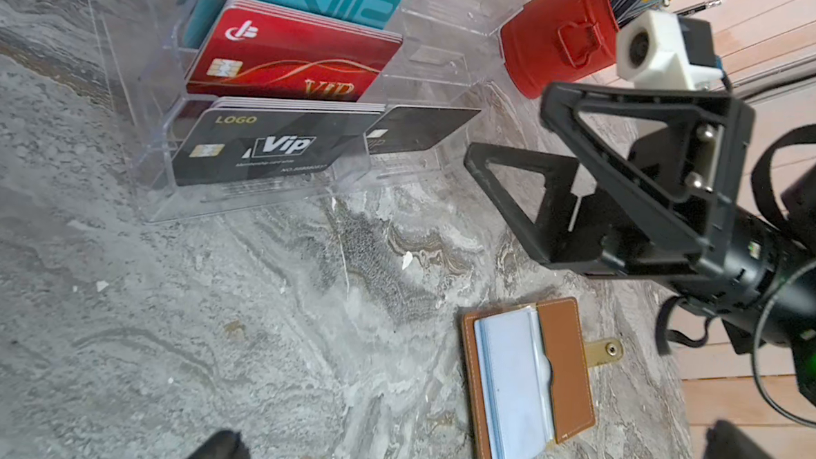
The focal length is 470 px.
If you tore the picture into two strips with a vertical tear separating the red cup from the red card at (275, 52), which strip would the red cup be on, the left or right strip?
right
Imagine looking back at the camera from the far side of the scene. Would the red card at (275, 52) be on your right or left compared to the red cup?
right
If someone accidentally deleted half the image and the black card at (243, 144) survived, which half went, left or right?
right
Advising a photographer using on-camera flash on two matching objects: which risks being underexposed, the red cup or the black card at (243, 144)?
the red cup
If a scanner read this picture from top to bottom, which of the red cup or the black card at (243, 144) would get scanned last?
the black card
If the black card at (243, 144) were pushed to the right in the image, would it end up nearer the photo's centre?
yes
